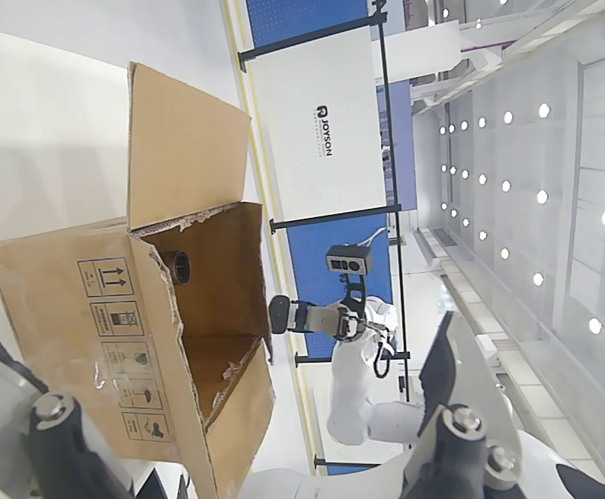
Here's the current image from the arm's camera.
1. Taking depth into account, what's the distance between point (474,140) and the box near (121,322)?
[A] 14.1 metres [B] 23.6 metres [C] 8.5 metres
[C] 8.5 metres
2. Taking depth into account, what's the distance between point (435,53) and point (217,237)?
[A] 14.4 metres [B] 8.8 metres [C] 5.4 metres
[C] 5.4 metres
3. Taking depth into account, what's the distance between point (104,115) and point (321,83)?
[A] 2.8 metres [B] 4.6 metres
[A] 2.8 metres
